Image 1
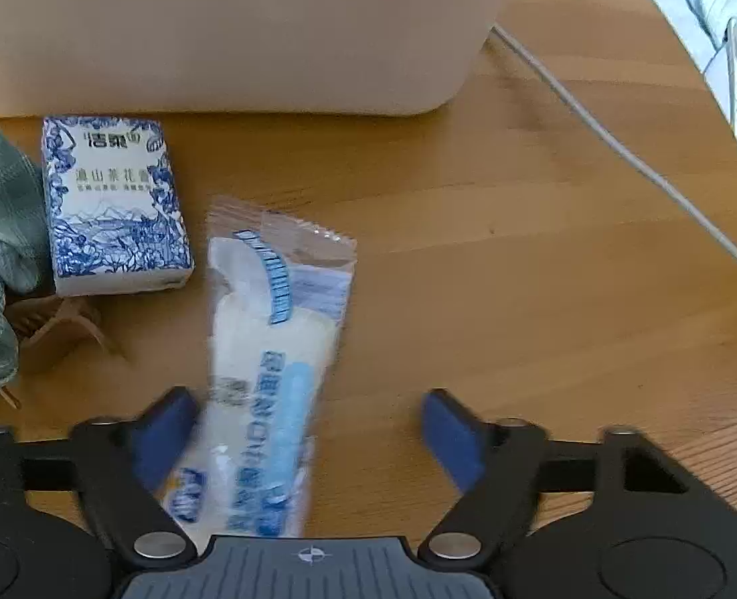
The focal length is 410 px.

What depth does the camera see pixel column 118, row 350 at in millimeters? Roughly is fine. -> The camera's distance to pixel column 118, row 350 comes out to 139 millimetres.
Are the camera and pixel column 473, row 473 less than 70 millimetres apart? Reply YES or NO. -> NO
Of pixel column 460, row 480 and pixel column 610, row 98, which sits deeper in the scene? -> Seen from the camera, of pixel column 460, row 480 and pixel column 610, row 98 the further one is pixel column 610, row 98.
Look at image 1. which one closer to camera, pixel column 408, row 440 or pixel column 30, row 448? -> Of the two, pixel column 408, row 440 and pixel column 30, row 448, the one nearest the camera is pixel column 30, row 448.
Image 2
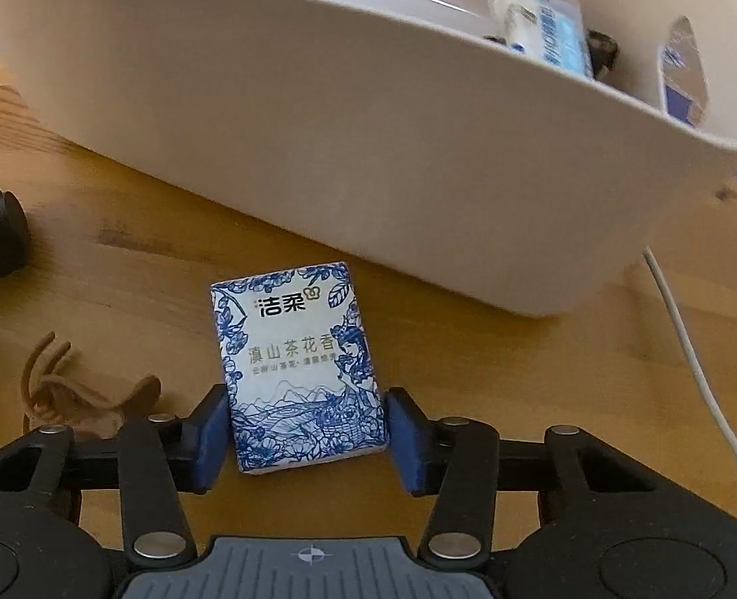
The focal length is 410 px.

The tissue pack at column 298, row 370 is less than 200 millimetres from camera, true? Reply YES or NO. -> YES
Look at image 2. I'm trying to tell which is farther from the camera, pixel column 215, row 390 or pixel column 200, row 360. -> Depth comparison of pixel column 215, row 390 and pixel column 200, row 360: the farther is pixel column 200, row 360.
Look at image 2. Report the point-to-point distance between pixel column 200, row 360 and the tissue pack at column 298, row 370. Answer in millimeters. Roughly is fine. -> From pixel column 200, row 360 to the tissue pack at column 298, row 370 it is 50 millimetres.
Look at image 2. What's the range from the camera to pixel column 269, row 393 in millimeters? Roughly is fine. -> The camera is separated from pixel column 269, row 393 by 127 millimetres.
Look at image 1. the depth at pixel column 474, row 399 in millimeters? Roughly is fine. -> From where the picture was taken, pixel column 474, row 399 is about 146 millimetres away.
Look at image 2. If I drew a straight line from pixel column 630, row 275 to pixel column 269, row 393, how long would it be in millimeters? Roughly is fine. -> A string stretched from pixel column 630, row 275 to pixel column 269, row 393 would measure 180 millimetres.
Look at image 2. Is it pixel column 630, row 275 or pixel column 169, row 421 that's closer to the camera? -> Weighing pixel column 630, row 275 against pixel column 169, row 421 for camera distance, the nearer is pixel column 169, row 421.
